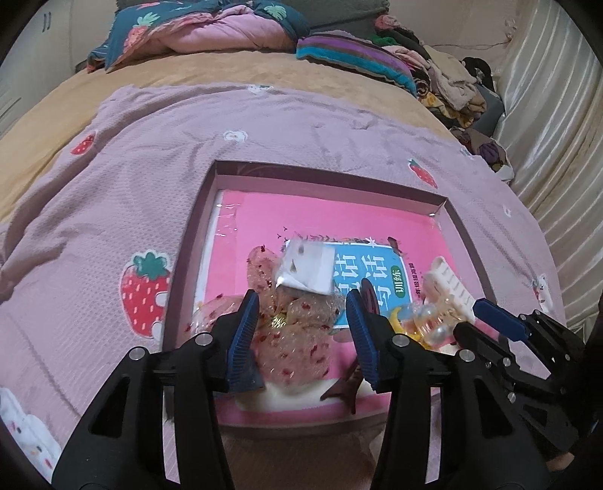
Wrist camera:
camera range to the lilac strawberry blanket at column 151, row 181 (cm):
21.0
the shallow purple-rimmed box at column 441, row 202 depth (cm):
28.0
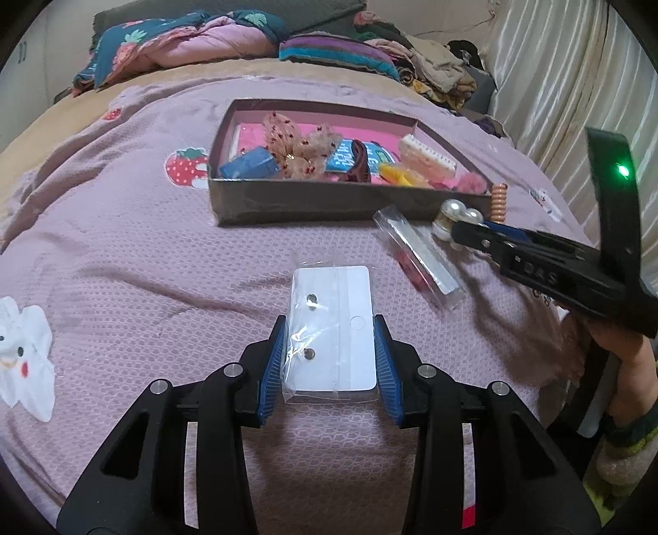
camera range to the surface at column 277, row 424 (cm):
10.2
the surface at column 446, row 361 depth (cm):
14.0
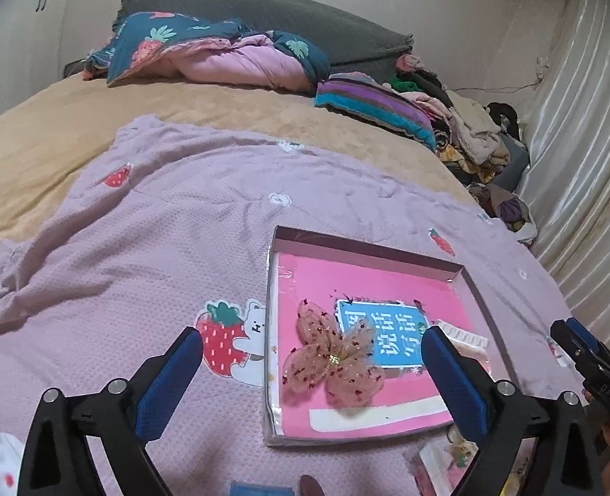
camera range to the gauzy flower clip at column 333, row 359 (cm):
21.6
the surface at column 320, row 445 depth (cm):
17.4
